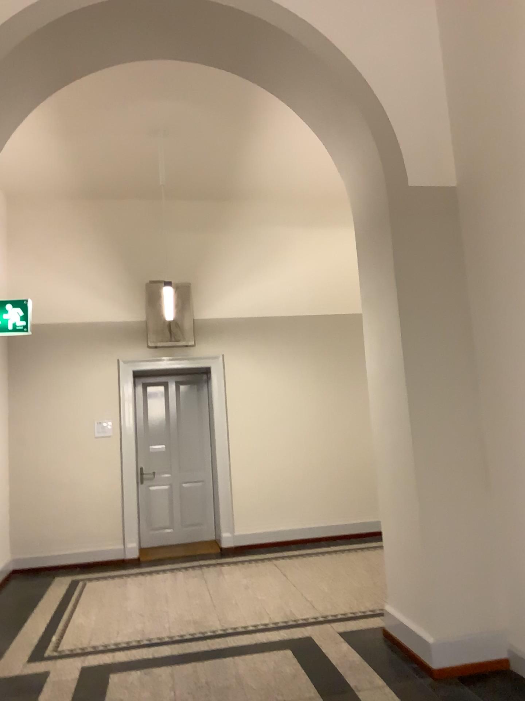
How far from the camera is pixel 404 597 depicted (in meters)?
3.86

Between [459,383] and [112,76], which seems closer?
[459,383]

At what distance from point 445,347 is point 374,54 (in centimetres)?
204

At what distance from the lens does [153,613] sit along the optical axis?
4.88m

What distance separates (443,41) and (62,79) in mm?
2613

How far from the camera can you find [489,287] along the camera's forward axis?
3.60 metres

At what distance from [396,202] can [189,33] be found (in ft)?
6.17

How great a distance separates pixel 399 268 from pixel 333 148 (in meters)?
1.18

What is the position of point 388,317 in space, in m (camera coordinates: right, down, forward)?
(0.82, -0.20, 3.83)

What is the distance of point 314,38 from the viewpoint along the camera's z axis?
12.7 feet

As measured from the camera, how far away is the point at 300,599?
4961 millimetres

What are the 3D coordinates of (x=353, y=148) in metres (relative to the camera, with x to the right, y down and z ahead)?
(0.63, -1.42, 4.14)

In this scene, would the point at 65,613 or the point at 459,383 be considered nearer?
the point at 459,383

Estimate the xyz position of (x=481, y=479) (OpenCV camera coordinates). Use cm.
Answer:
(137, 82, 369)

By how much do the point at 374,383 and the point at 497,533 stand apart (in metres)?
1.20

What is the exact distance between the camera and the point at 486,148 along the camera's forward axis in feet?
11.6

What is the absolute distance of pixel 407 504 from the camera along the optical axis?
3.83m

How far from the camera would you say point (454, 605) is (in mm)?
3516

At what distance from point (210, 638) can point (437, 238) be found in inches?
129

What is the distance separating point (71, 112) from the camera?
4.85m
